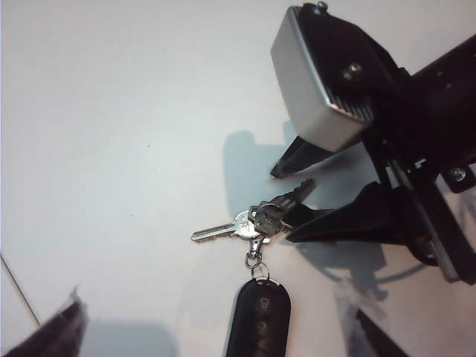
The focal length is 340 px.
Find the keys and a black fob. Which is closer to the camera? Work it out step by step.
Keys: at (256, 219), depth ≈ 24.3 cm
Black fob: at (256, 323), depth ≈ 20.4 cm
Compare the depths: 20.4 < 24.3
Closer: black fob
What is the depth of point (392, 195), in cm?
17.0
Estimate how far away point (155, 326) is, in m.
0.213
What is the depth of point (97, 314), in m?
0.212
